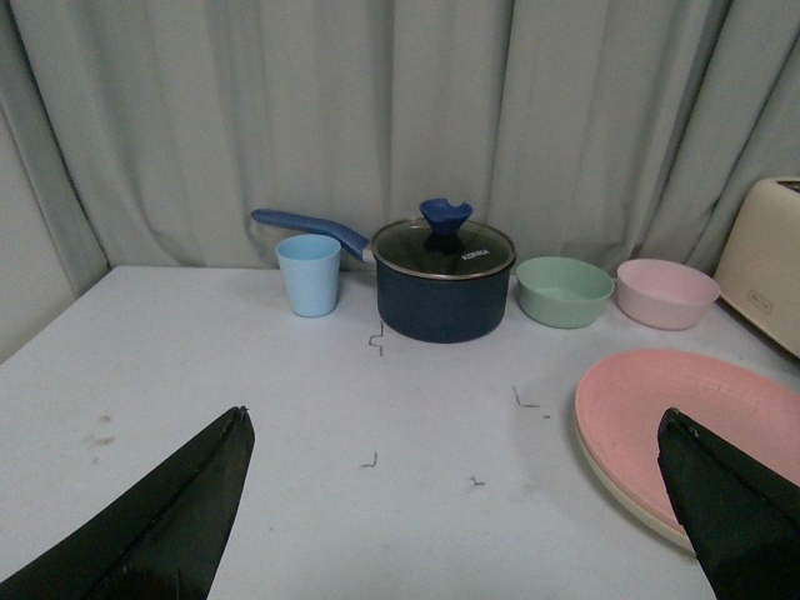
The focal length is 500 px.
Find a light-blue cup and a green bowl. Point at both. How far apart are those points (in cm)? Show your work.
Light-blue cup: at (306, 256), depth ≈ 63.0 cm
Green bowl: at (573, 305), depth ≈ 58.3 cm
Offset in the image plane ≈ 32.6 cm
Depth offset = 63.0 - 58.3 = 4.7 cm
Straight-line distance = sqrt(offset in the image plane^2 + depth offset^2) = sqrt(32.6^2 + 4.7^2) = 32.9 cm
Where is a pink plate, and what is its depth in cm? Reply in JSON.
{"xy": [626, 393], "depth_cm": 48.0}
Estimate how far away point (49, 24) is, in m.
0.522
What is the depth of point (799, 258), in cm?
53.9
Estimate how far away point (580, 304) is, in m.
0.583
